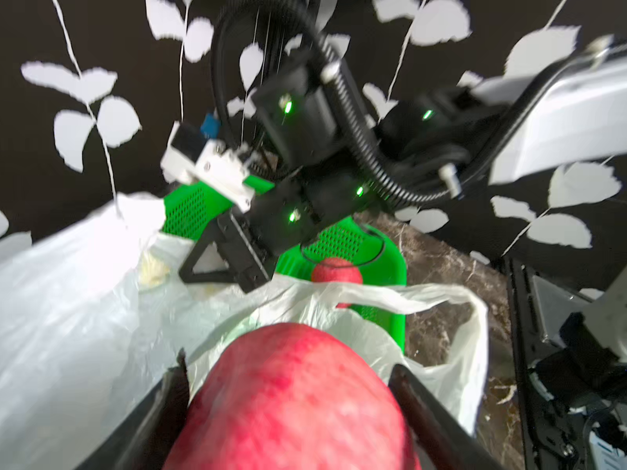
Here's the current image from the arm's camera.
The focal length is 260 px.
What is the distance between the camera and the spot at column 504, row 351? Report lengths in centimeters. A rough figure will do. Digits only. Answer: 50
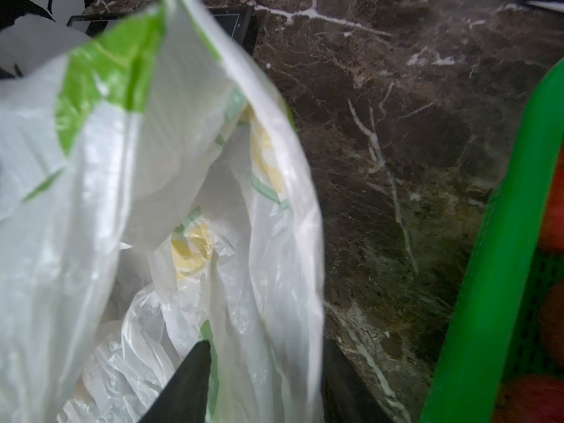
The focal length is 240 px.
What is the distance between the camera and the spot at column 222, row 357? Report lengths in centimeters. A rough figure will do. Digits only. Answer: 11
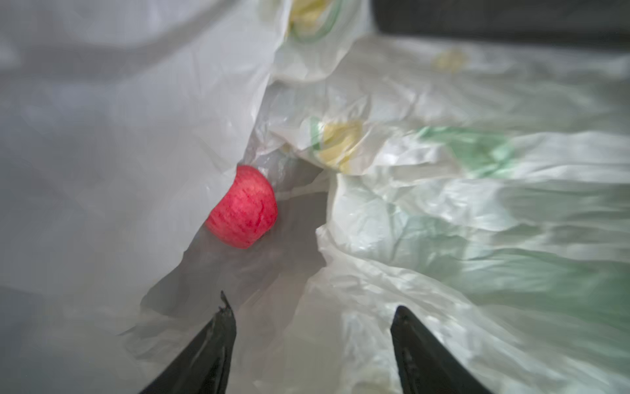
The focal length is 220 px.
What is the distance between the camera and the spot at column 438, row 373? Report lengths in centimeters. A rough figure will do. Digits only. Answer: 6
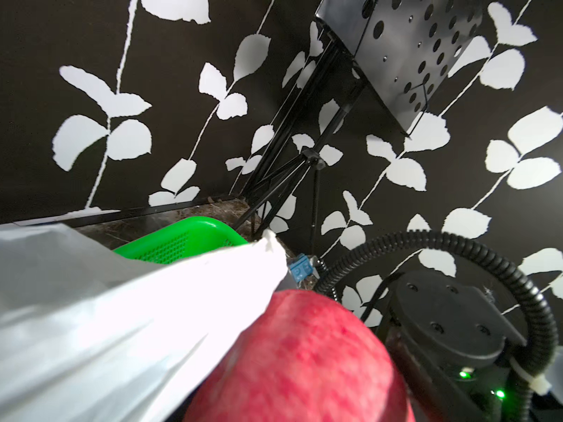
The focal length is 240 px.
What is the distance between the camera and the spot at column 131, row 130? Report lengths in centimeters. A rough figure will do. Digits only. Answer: 41
